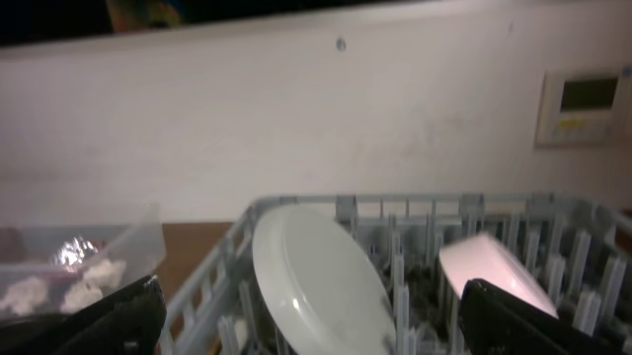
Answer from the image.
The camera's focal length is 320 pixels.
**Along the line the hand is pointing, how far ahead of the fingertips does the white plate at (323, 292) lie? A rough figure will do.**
I'd say 13 centimetres.

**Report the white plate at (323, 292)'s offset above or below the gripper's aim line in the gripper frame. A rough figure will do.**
The gripper should go 13 centimetres down.

